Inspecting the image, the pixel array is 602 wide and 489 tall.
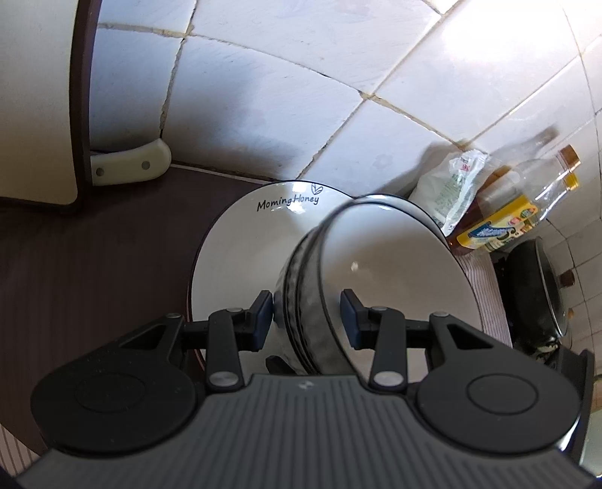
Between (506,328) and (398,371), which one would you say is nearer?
(398,371)

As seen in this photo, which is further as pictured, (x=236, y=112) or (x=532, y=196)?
(x=532, y=196)

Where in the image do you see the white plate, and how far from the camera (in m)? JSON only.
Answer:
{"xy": [240, 240], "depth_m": 0.196}

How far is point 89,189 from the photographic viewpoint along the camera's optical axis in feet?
0.546

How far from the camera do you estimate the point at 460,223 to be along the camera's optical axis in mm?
373

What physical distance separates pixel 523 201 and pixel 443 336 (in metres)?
0.333

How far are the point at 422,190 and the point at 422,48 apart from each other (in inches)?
7.29

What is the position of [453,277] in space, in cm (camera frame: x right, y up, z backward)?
(10.1, -2.9, -16.9)

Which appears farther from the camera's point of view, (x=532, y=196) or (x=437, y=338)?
(x=532, y=196)

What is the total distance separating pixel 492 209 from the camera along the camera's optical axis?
0.332 metres

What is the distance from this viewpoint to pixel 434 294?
0.170 metres

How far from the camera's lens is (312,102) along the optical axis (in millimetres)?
211

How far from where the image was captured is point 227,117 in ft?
0.695

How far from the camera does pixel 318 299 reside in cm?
11.1

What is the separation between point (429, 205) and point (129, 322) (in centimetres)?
32.9

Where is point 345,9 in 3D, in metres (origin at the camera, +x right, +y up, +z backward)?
(0.026, 0.144, -0.136)

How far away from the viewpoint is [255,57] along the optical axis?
0.544ft

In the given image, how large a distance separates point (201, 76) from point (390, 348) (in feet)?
0.662
